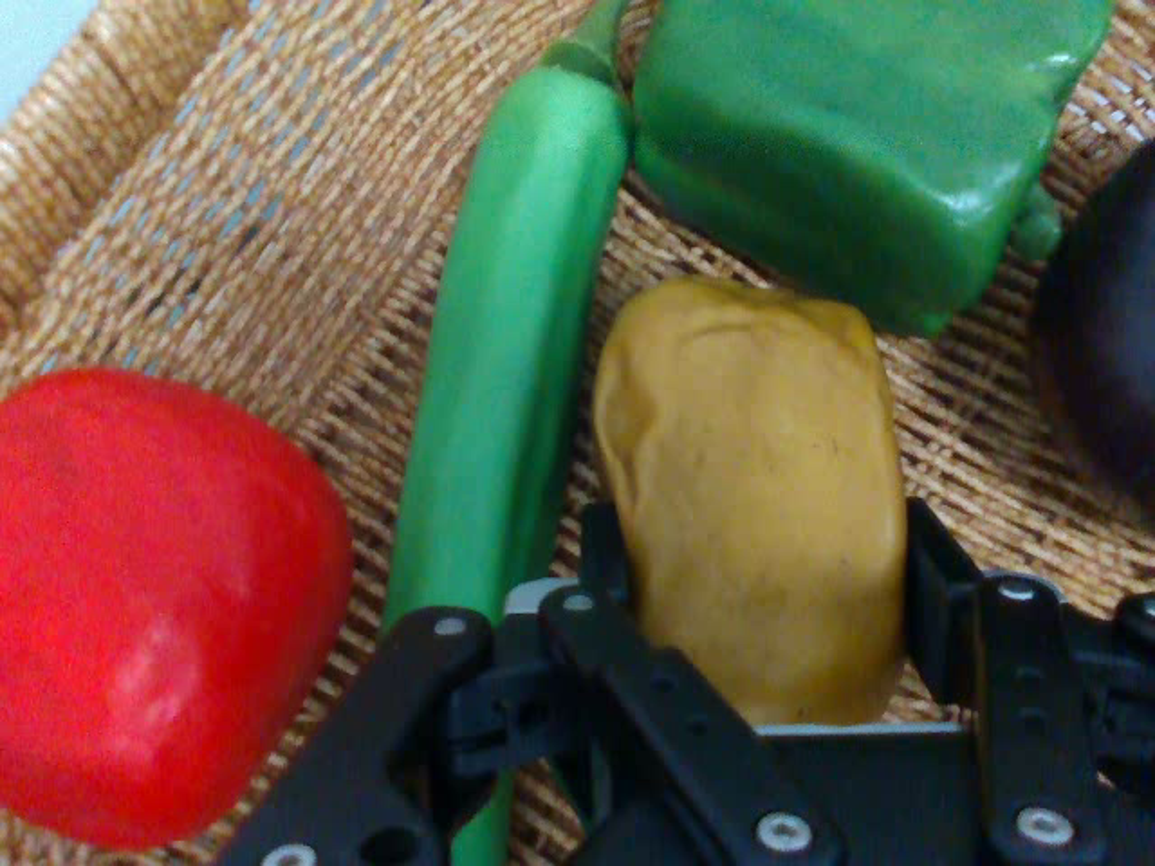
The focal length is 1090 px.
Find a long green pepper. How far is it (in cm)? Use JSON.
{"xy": [515, 343], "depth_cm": 20.8}
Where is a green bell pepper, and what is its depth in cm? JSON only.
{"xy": [865, 125], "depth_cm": 18.8}
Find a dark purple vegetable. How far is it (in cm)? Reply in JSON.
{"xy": [1105, 343], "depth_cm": 18.4}
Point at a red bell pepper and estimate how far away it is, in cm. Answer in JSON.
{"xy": [154, 594], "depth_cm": 16.3}
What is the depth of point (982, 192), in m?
0.183
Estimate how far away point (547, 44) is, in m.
0.250
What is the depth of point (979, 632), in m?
0.134
